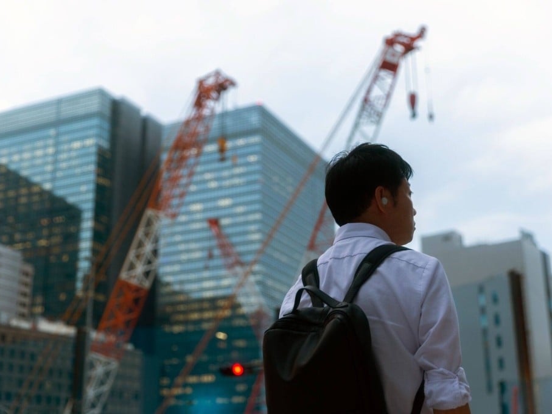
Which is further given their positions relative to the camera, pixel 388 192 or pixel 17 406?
pixel 17 406

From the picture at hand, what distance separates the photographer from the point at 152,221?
50160 mm

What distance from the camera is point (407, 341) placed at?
4.80 feet

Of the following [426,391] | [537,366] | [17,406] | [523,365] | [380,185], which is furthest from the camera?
[537,366]

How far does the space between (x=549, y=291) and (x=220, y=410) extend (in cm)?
3270

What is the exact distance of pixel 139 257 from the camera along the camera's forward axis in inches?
1980

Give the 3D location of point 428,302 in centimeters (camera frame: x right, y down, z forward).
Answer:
(29, 18, 144)

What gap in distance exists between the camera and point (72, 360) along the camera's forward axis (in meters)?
55.7

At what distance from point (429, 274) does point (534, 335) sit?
219 feet

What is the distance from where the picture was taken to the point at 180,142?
4894 cm

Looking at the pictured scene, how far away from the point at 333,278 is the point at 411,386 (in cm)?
30

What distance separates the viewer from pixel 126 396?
65568 mm

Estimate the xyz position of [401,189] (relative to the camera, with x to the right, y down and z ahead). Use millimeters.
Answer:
(283, -41, 1699)

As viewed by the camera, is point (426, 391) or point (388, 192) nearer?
point (426, 391)

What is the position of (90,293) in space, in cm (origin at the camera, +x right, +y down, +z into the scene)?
(-721, 336, 2938)

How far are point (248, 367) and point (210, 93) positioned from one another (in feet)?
119

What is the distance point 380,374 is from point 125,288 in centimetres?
4803

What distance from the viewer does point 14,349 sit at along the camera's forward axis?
55.1 meters

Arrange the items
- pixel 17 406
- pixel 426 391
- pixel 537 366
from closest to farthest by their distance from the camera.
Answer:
pixel 426 391
pixel 17 406
pixel 537 366

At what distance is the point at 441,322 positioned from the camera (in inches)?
55.1

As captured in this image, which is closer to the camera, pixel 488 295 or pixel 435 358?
pixel 435 358

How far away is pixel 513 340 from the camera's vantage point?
57.9 meters

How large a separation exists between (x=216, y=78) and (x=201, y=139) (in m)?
10.3
